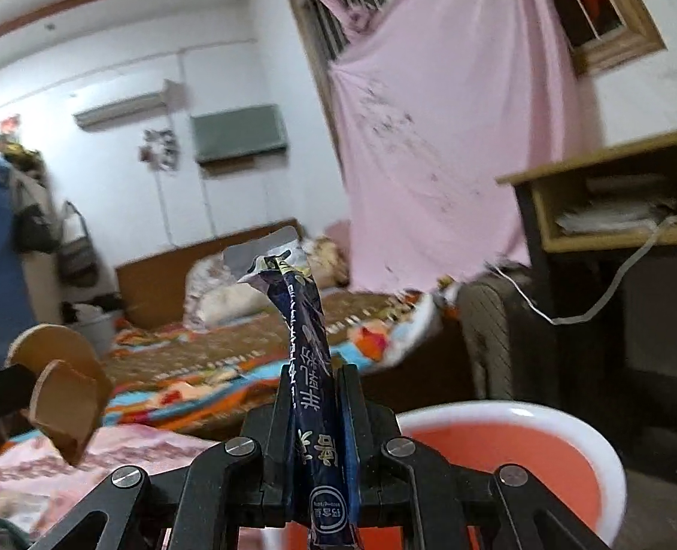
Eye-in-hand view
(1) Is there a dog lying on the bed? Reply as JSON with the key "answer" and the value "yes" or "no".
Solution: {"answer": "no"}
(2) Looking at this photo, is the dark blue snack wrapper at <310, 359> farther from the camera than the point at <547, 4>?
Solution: no
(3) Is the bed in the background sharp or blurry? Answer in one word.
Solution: Blurry
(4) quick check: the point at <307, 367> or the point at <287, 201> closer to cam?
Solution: the point at <307, 367>
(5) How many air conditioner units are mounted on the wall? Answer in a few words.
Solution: Just one unit
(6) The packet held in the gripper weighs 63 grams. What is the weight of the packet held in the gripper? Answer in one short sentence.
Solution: The packet weighs 63 grams.
